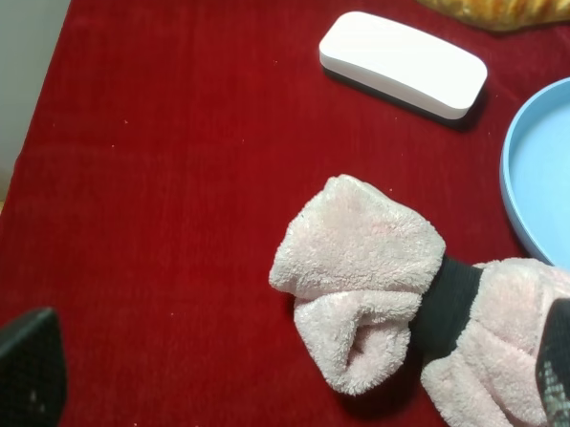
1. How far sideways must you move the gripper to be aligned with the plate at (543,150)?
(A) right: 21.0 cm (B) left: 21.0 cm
(A)
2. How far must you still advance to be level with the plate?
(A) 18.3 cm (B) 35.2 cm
(B)
